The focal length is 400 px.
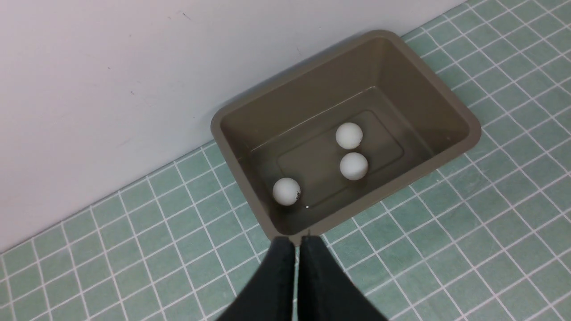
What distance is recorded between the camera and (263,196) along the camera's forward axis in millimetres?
544

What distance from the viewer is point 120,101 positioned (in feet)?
1.620

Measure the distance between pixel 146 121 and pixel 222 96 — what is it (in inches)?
4.36

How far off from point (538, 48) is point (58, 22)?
70.6 cm

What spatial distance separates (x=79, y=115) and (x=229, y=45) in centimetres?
19.8

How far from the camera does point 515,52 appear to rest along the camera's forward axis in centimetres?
68.1

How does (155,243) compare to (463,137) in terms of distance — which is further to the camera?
(155,243)

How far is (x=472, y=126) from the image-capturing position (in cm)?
52.2

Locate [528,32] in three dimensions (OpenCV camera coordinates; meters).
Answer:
(0.416, -0.229, 0.697)

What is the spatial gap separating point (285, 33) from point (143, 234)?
0.351 metres

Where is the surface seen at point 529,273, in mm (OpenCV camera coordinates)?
(309, 137, 515)

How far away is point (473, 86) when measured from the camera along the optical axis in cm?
65.6

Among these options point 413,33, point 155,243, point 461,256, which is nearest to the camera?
point 461,256

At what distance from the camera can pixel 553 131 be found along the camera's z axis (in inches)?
23.83

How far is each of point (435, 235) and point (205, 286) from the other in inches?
12.59

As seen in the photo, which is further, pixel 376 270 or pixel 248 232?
pixel 248 232

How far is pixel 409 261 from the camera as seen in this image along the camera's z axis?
0.537 meters

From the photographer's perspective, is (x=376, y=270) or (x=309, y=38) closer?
(x=376, y=270)

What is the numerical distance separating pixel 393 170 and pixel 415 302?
0.616 ft

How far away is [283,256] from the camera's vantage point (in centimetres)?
9.9

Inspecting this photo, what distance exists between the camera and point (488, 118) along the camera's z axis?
627 millimetres

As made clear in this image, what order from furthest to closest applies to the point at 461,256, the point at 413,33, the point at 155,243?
the point at 413,33 → the point at 155,243 → the point at 461,256

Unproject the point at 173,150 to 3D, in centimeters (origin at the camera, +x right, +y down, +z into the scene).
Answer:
(-17.5, -2.4, 62.1)
